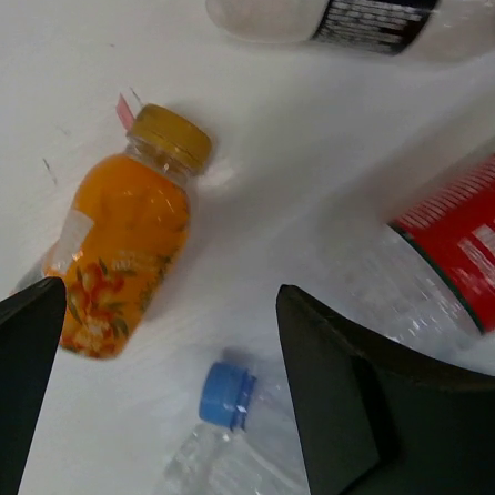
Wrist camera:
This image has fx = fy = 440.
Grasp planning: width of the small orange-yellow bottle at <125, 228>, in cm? Around 5.2 centimeters across.
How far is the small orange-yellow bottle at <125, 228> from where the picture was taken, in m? Looks like 0.189 meters.
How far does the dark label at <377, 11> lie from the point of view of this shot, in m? The camera is 0.168 meters from the dark label at <377, 11>.
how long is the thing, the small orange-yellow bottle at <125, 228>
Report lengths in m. My estimate is 0.114 meters.
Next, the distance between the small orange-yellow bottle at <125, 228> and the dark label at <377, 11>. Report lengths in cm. About 13.2 centimeters, straight-line.
